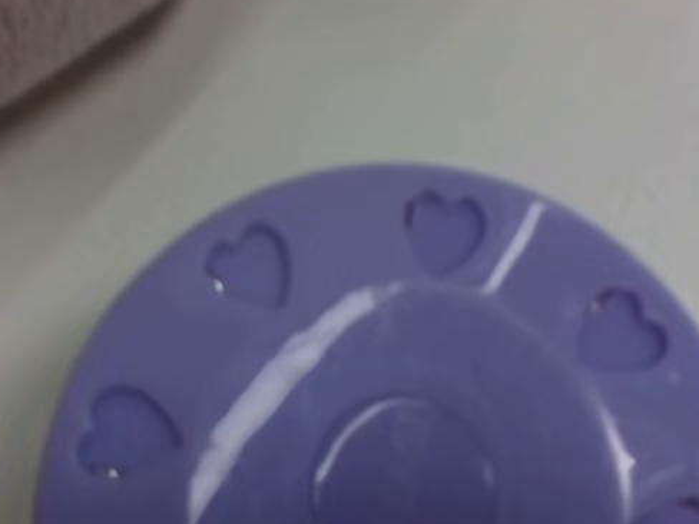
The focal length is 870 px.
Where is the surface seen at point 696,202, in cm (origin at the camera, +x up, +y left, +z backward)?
(1.0, -5.8, -14.8)

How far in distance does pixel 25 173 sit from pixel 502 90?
0.085 meters

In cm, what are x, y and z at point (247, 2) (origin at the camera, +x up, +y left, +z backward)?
(4.9, 1.9, -16.2)

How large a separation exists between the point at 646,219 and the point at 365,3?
0.064 meters

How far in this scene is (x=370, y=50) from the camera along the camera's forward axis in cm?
15.9

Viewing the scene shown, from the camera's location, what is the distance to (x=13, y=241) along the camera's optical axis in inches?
5.75

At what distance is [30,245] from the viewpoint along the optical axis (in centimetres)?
14.6

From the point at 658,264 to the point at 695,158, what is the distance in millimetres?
21

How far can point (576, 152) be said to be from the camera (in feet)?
0.496

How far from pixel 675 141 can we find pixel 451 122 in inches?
1.49

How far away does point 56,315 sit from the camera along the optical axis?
0.465 ft

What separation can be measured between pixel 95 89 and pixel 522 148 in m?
0.077

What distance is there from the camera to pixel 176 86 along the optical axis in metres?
0.156

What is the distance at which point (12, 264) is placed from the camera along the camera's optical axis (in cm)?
14.5

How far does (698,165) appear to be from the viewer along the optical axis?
0.492 ft

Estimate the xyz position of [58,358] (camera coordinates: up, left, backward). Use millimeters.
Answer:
(-16, 47, -140)

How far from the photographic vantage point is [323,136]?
0.153 metres
